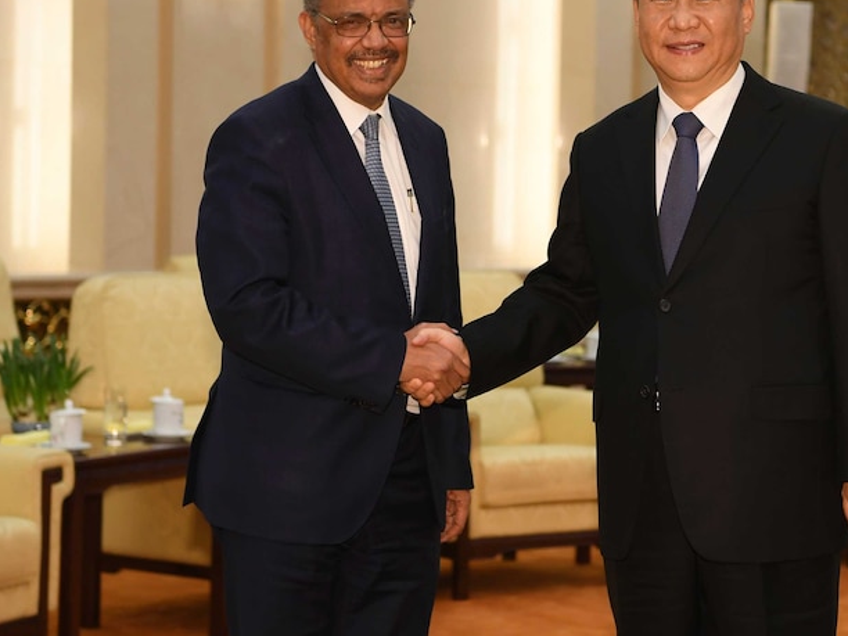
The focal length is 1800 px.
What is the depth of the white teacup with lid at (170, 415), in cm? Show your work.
Edges: (168, 388), (168, 437)
Physical span ≈ 14.7 cm
Span in pixels = 437 − 388 = 49 px
Distance = focal length × physical span ÷ span in pixels = 1800 × 14.7 ÷ 49 = 540.0 cm
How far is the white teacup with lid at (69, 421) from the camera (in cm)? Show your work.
Edges: (67, 399), (67, 449)
Physical span ≈ 14.1 cm
Span in pixels = 449 − 399 = 50 px
Distance = focal length × physical span ÷ span in pixels = 1800 × 14.1 ÷ 50 = 507.6 cm
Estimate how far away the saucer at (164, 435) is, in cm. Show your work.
Edges: (142, 434), (191, 435)
Physical span ≈ 14.5 cm
Span in pixels = √((191 − 142)² + (435 − 434)²) = 49 px
Distance = focal length × physical span ÷ span in pixels = 1800 × 14.5 ÷ 49 = 532.7 cm
